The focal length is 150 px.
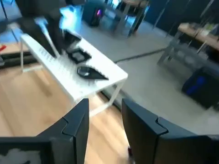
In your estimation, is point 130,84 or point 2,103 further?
point 130,84

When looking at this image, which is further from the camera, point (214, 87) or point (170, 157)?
point (214, 87)

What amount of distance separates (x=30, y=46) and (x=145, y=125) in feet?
1.573

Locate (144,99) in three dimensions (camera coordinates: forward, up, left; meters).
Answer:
(2.147, -0.240, -0.484)

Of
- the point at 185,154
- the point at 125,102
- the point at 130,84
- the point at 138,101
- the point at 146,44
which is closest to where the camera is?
the point at 185,154

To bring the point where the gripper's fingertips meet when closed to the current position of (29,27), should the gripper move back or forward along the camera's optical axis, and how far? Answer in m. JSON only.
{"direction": "forward", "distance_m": 0.128}

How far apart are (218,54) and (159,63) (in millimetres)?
963

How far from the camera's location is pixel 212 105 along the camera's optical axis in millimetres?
2449

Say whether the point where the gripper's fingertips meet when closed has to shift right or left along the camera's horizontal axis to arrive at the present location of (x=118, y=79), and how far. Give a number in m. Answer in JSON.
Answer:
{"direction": "right", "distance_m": 0.028}

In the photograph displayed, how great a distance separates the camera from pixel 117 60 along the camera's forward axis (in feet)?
8.911

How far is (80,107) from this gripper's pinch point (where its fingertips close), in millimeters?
28

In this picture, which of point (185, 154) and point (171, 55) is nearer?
point (185, 154)

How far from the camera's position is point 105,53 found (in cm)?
274.9

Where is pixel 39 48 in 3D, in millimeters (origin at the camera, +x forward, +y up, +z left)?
(452, 106, 222)

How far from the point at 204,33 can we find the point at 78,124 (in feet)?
10.149

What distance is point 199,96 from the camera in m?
2.508

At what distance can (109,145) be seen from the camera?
0.462 meters

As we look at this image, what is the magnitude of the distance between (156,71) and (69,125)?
300.1 cm

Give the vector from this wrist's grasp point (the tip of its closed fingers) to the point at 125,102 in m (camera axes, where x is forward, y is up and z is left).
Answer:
(-0.010, 0.004, -0.011)

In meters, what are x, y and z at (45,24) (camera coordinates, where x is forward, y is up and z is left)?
(0.277, 0.113, 0.125)

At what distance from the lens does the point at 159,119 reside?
0.076m

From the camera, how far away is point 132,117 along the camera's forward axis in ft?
0.280

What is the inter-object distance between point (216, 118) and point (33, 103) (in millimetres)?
2737

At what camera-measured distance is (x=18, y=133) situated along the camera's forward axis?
38.5 cm

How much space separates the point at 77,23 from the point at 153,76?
2174 mm

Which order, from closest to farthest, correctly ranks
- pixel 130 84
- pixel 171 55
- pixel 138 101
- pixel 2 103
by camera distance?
pixel 2 103 < pixel 138 101 < pixel 130 84 < pixel 171 55

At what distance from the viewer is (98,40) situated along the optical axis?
3102 millimetres
